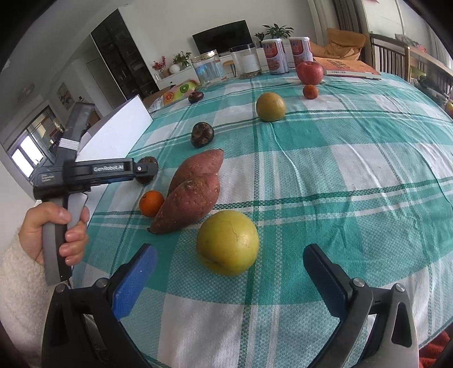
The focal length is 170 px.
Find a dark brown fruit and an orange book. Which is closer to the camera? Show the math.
Dark brown fruit: at (202, 136), depth ~ 25.6 cm
Orange book: at (334, 66), depth ~ 33.9 cm
Comparison: 25.6 < 33.9
Answer: dark brown fruit
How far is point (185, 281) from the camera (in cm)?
14.3
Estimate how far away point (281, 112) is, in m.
0.238
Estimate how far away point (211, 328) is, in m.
0.109
